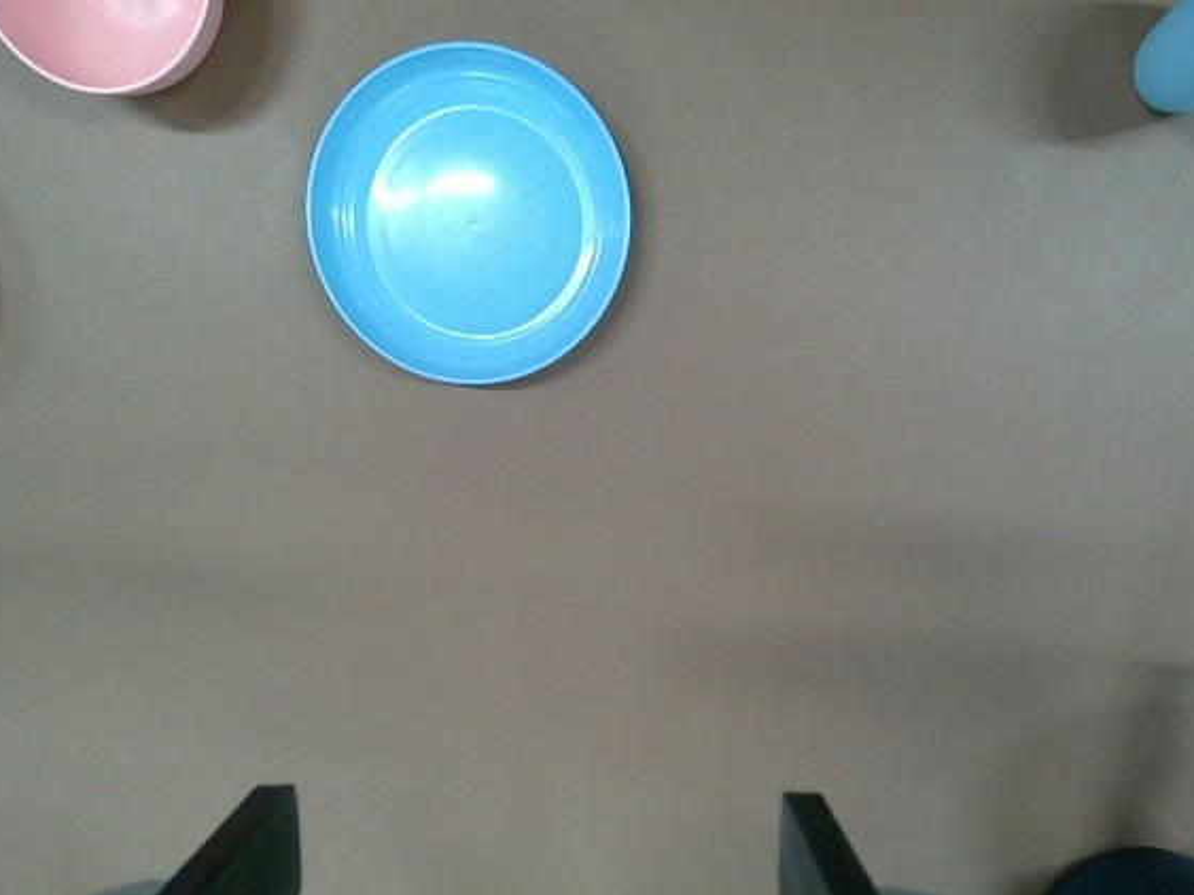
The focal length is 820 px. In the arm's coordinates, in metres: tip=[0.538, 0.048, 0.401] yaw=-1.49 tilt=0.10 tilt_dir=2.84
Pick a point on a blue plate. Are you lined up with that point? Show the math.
Blue plate: at (471, 213)
Where the gripper would land: (601, 477)
Gap right in the image ≈ -0.079 m
Gap up in the image ≈ 0.171 m
Image right, in the arm's axes = (cos(yaw), sin(yaw)) = (cos(-1.49), sin(-1.49)) = (0.081, -0.997)
Image up, in the arm's axes = (-sin(yaw), cos(yaw)) = (0.997, 0.081)
Move = gap right * image right + gap up * image up = -0.079 * (0.081, -0.997) + 0.171 * (0.997, 0.081) = (0.164, 0.093) m
Goal = tip + move = (0.538, 0.048) + (0.164, 0.093) = (0.702, 0.141) m
Distance to move = sqrt(0.164^2 + 0.093^2) = 0.189 m
Lined up (within 0.02 m)? 0.189 >= 0.02, so no
